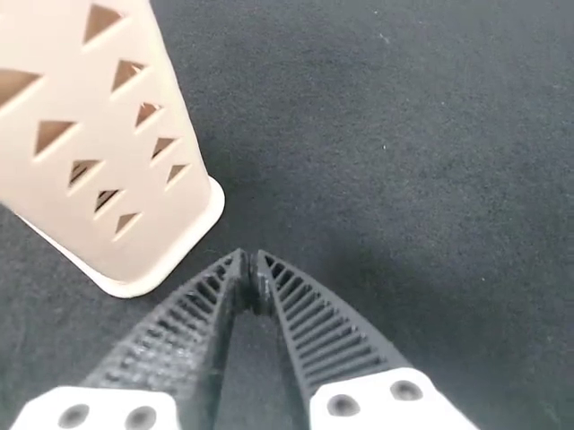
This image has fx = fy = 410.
lens-to-pixel <479, 234> distance (centimetres) ... 18.1
Distance (pixel <165, 128>, pixel <482, 188>) (centimetres) ... 14.5
pixel <156, 271> depth (centimetres) ... 17.6
pixel <165, 128> camera distance (centimetres) ... 13.5
closer to camera (pixel <532, 398> vs pixel <195, 378>) ... pixel <195, 378>
depth to pixel <482, 188> (centimetres) ... 19.2
pixel <195, 378> ↔ pixel <156, 271> distance (centimetres) ... 10.2
pixel <162, 408> → pixel <532, 398> length (centimetres) ... 14.0
